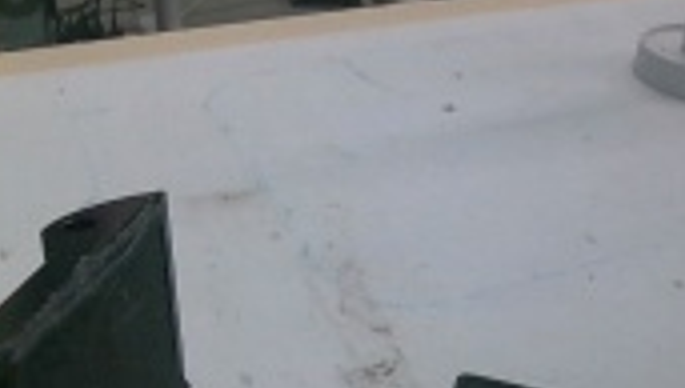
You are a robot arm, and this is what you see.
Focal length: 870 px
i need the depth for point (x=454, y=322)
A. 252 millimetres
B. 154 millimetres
A. 252 millimetres
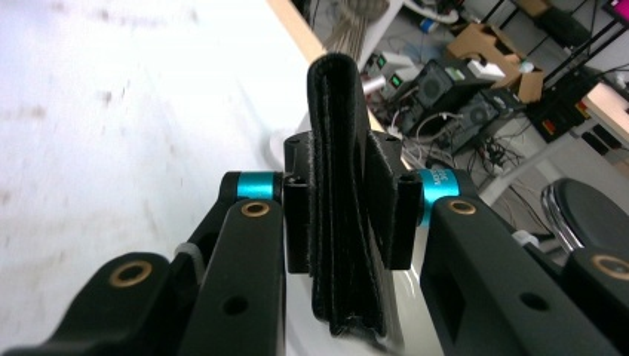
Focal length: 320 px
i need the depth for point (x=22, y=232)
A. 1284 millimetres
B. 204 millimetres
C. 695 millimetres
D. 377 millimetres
B. 204 millimetres
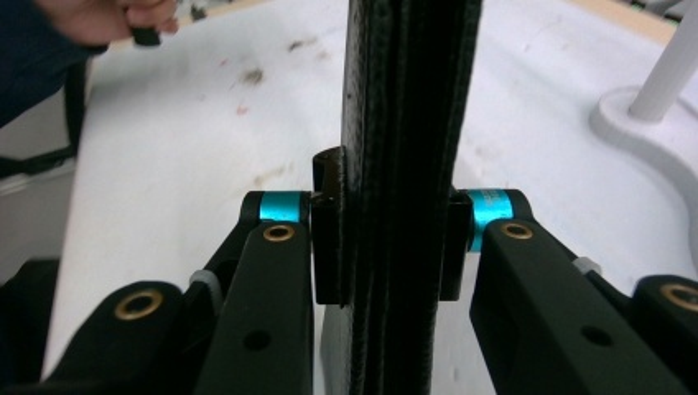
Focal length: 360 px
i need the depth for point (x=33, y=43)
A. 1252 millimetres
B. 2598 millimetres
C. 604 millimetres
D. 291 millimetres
D. 291 millimetres
